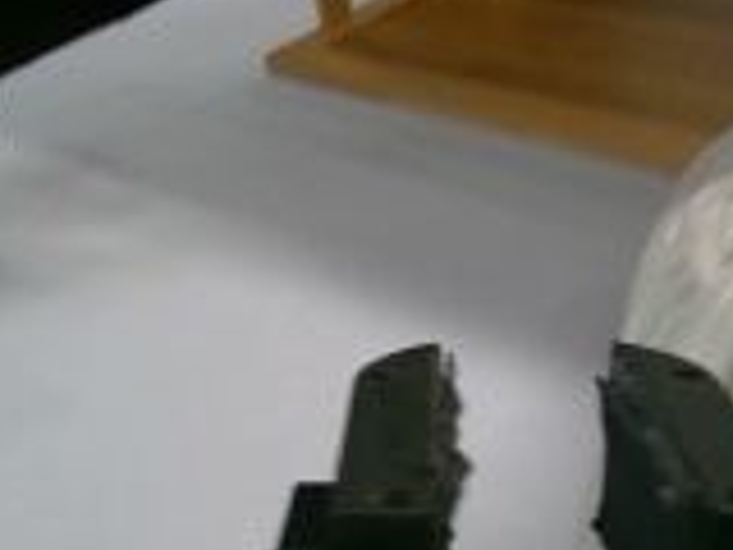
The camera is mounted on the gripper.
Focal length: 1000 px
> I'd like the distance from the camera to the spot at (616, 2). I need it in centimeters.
50.6 cm
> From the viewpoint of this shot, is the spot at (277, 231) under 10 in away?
No
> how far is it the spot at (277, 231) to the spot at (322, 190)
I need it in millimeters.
32 mm
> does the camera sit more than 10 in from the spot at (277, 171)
Yes
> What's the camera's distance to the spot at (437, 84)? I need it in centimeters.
45.6 cm
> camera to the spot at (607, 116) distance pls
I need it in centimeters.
40.5 cm
